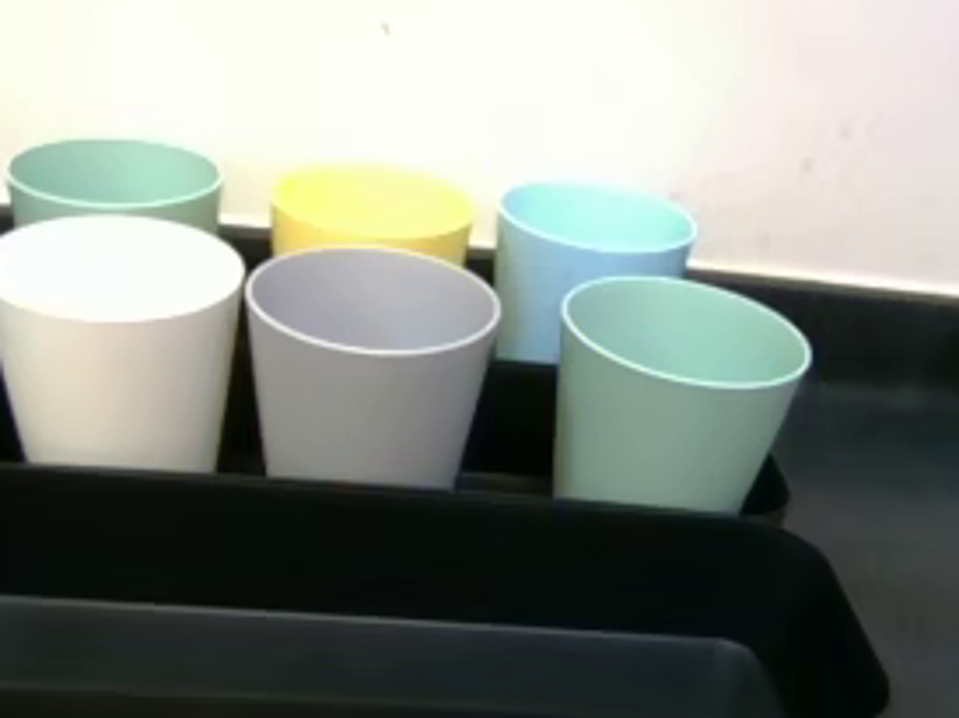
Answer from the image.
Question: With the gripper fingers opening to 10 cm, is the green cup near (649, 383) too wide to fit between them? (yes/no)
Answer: No

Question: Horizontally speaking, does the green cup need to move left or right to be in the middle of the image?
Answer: Left

